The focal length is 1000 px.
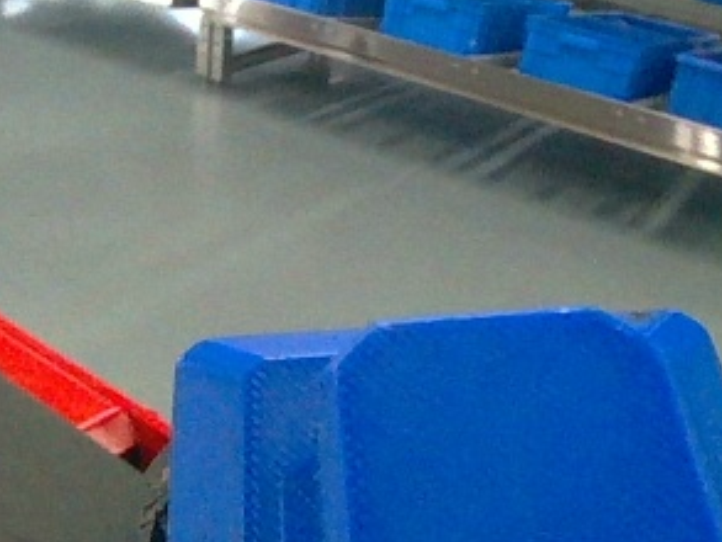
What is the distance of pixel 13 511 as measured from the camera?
455mm

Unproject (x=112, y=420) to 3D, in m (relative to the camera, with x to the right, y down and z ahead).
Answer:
(-0.132, 0.079, 0.528)

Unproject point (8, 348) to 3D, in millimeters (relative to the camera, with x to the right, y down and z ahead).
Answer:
(-203, 45, 573)

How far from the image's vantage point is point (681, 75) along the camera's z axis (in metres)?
2.49

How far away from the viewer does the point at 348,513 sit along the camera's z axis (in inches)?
2.57

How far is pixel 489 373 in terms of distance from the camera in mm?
73

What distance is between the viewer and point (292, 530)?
0.07m

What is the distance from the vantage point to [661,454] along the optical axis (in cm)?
7.0

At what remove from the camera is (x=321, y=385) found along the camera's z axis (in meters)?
0.07

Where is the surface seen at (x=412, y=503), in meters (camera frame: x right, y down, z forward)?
(0.003, 0.015, 0.067)

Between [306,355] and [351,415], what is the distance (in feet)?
0.04

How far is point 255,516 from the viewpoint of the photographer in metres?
0.07

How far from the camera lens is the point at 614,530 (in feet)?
0.22
